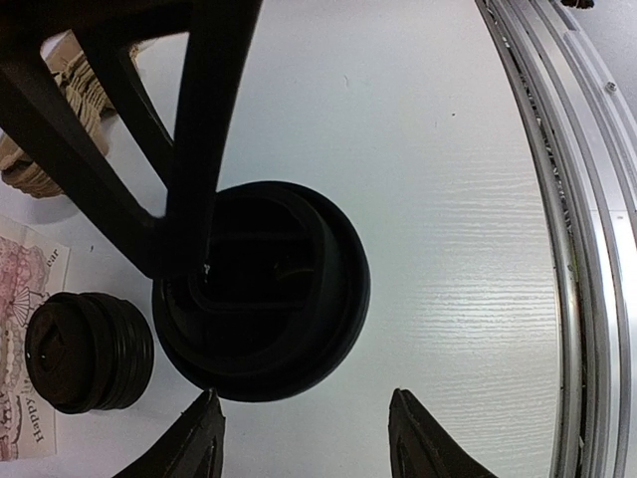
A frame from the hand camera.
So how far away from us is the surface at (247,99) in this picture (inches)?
11.7 inches

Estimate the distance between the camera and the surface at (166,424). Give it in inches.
8.0 inches

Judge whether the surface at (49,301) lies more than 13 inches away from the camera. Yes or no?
No

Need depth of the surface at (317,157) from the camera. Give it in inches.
10.0 inches

